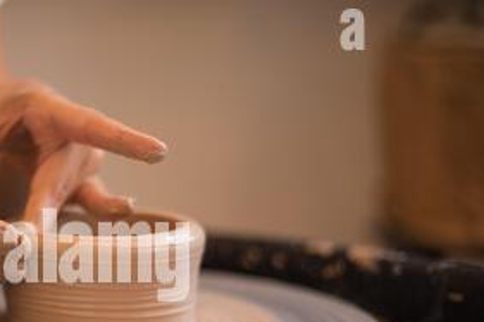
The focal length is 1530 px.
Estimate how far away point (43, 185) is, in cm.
87.2
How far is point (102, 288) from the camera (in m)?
0.80
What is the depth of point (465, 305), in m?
0.94
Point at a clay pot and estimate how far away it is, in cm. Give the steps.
Position in the image: (109, 283)
Edge pixels: (7, 309), (200, 260)
Span in the image = √((200 − 7)² + (309 − 260)²) = 199 px
Physical span ≈ 10.5 cm
Depth = focal length × physical span / span in the image = 1530 × 10.5 / 199 = 80.7 cm
